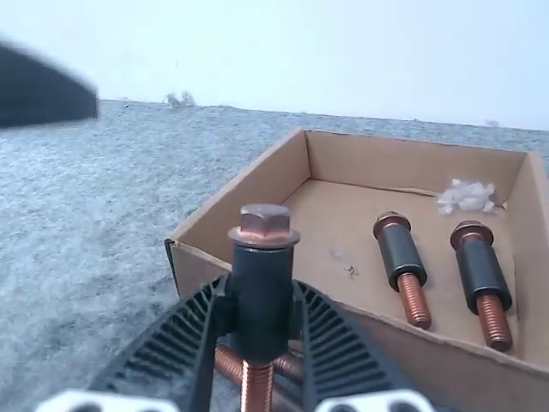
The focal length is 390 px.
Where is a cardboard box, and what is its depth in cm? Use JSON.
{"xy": [403, 167], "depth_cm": 26.8}
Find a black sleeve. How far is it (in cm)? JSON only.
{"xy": [259, 287], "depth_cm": 10.9}
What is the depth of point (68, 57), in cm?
57.8
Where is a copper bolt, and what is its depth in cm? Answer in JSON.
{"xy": [264, 221], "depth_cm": 10.7}
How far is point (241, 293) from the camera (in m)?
0.111
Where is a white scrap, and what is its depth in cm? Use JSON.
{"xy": [467, 195], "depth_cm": 24.4}
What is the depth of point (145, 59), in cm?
52.0
